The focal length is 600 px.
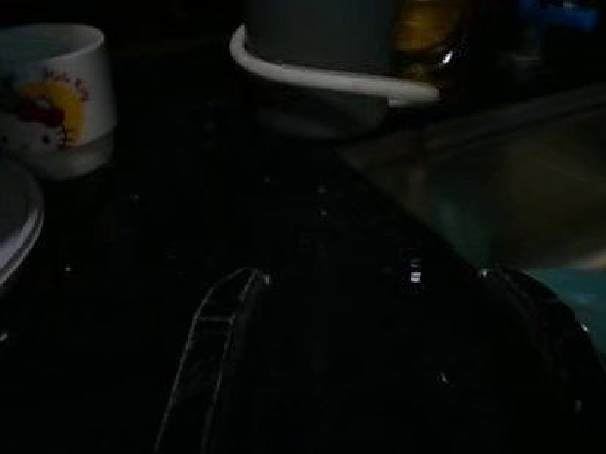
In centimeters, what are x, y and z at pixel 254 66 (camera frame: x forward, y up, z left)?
(42.2, 11.4, 3.4)

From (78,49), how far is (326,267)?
230mm

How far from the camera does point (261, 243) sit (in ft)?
1.12

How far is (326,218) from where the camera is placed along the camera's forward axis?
1.193 ft

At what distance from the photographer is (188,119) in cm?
48.9

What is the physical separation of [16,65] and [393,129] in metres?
0.28

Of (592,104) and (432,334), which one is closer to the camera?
(432,334)

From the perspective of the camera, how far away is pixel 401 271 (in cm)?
31.8

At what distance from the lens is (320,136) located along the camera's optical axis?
0.45 meters

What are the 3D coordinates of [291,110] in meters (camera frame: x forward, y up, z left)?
(0.444, 0.087, 0.008)

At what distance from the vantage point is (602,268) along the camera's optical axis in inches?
25.73

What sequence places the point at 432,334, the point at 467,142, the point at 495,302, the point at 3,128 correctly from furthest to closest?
the point at 467,142, the point at 3,128, the point at 432,334, the point at 495,302

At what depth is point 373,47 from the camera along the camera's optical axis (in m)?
0.43

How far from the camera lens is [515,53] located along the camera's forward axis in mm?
586

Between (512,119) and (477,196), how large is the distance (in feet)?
0.26

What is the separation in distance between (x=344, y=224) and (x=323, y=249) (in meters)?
0.03

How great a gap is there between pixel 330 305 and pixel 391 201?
0.11m

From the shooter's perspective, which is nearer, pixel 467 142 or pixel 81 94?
pixel 81 94

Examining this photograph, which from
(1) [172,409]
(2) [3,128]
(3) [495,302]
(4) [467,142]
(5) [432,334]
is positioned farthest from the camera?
(4) [467,142]

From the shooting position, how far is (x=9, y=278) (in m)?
0.30

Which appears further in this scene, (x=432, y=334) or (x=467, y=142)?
(x=467, y=142)

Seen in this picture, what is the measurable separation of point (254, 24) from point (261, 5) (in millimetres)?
18

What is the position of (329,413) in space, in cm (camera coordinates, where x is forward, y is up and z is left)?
(24.0, -7.5, -1.1)
